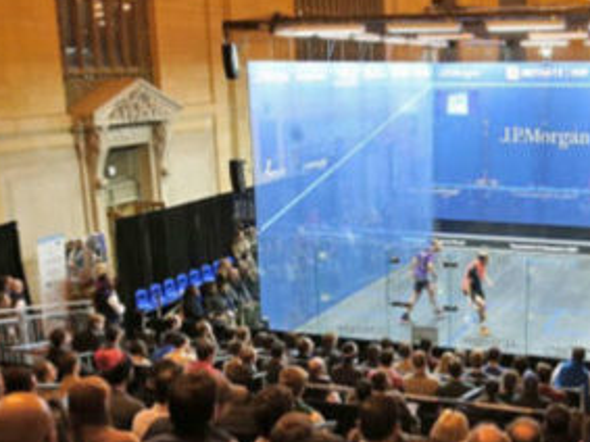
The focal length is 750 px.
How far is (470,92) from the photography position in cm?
951

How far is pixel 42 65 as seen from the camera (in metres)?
10.8

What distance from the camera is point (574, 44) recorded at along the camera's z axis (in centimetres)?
894

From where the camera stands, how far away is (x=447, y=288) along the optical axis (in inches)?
397

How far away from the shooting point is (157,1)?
1223 cm

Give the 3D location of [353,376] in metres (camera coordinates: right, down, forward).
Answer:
(0.56, 1.40, 6.74)

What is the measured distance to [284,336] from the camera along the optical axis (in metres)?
9.37

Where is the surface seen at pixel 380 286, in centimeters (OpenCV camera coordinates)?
(125, 92, 1051)

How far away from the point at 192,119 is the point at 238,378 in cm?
822

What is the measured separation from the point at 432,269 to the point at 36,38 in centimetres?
603

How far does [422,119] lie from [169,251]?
4.89m

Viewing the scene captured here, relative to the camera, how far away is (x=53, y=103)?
11002 millimetres

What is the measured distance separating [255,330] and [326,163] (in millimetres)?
2384

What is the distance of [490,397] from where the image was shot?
6.22 metres

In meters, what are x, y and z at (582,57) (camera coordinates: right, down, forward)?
(3.60, -2.06, 8.88)

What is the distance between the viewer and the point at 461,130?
964 centimetres

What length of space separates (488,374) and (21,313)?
5139 mm

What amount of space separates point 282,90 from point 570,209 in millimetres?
3829
